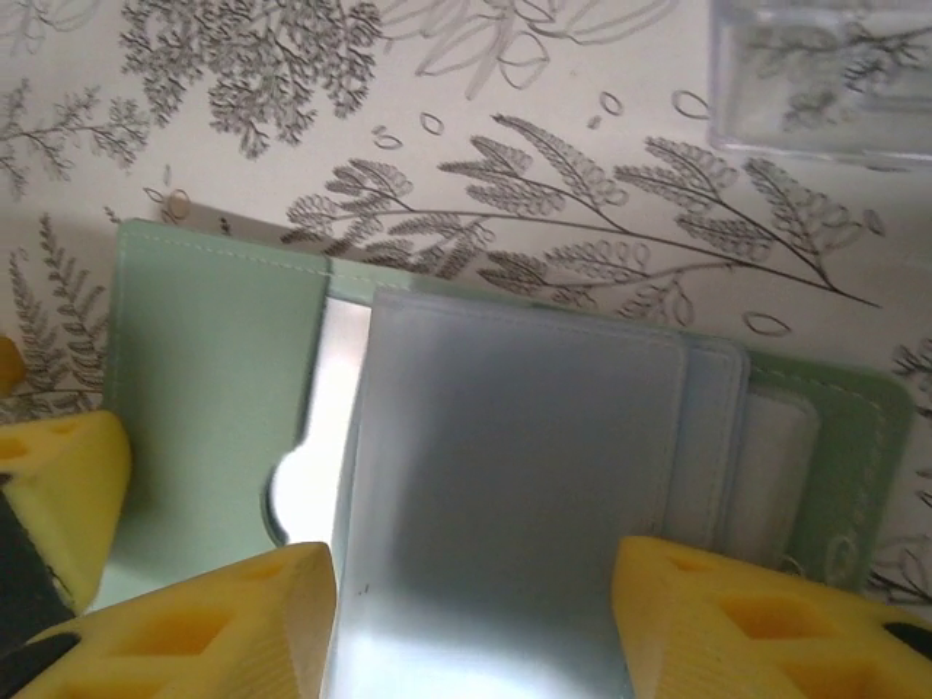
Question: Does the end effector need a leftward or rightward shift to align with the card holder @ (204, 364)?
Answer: left

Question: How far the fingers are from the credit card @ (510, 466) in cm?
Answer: 1.7

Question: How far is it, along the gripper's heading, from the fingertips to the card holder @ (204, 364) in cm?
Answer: 4.3

